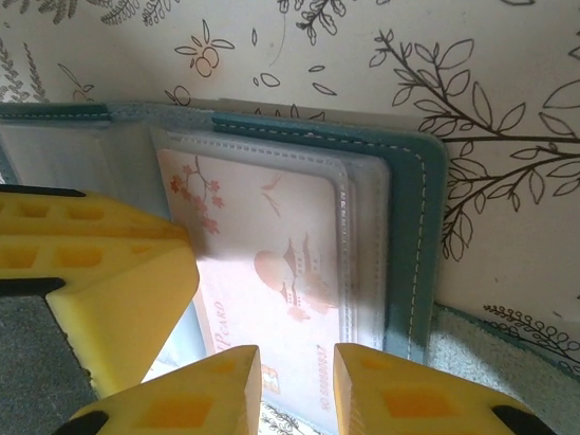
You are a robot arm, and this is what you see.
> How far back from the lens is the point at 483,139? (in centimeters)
Estimated at 7.3 centimeters.
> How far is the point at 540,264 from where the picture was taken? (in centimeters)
Approximately 7.8 centimeters.
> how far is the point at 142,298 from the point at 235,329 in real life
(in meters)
Around 0.042 meters, point to point.
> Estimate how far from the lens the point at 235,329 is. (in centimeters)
13.2 centimeters from the camera.
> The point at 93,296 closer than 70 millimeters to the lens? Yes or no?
no
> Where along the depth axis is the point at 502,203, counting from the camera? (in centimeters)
It's about 7.7 centimeters away.
